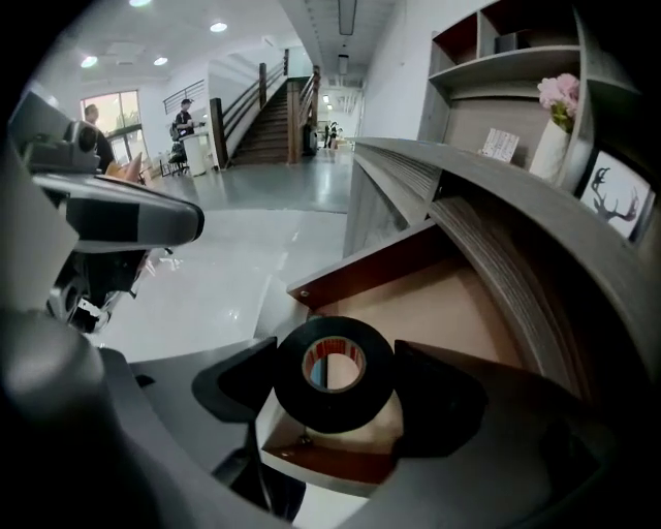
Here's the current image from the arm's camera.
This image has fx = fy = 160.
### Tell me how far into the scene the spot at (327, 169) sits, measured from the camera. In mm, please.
Looks like 1985 millimetres.

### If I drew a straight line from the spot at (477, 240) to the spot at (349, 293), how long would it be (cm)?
I get 15.2 centimetres.

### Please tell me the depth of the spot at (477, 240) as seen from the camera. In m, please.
The depth is 0.080 metres.

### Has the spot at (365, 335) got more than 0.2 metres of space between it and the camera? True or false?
false

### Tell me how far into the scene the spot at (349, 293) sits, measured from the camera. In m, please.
It's about 0.202 metres away.

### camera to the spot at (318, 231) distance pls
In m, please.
The spot at (318, 231) sits about 1.081 metres away.

